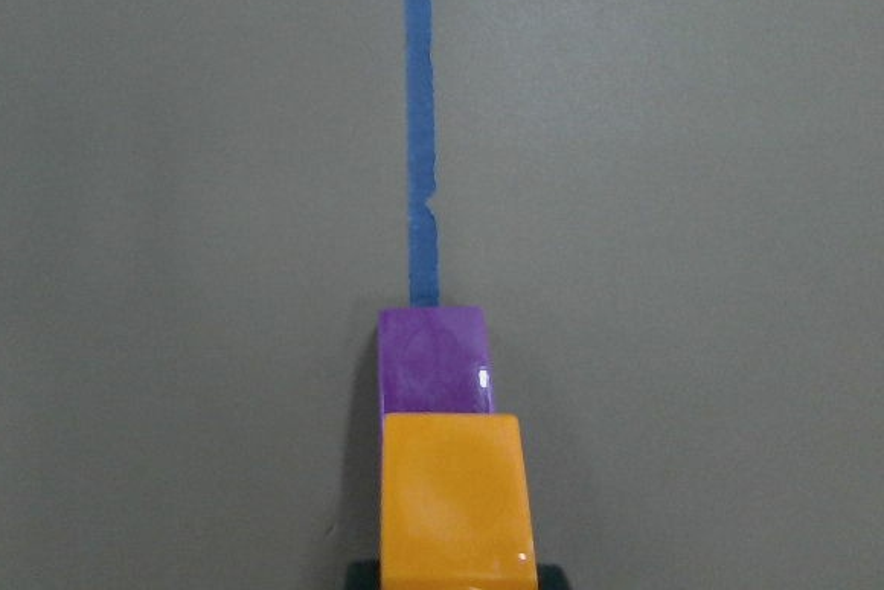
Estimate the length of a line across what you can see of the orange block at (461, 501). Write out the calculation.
Physical size ≈ 3.2 cm
Edge pixels: (381, 501), (528, 501)
Size in pixels = 528 − 381 = 147 px
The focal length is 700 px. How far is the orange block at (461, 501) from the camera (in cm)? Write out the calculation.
Distance = focal length × physical size ÷ size in pixels = 700 × 3.2 ÷ 147 = 15.2 cm
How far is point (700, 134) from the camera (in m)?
0.251
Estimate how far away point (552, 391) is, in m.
0.223
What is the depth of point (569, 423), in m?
0.221
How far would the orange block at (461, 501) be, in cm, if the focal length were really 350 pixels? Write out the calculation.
Distance = focal length × physical size ÷ size in pixels = 350 × 3.2 ÷ 147 = 7.6 cm
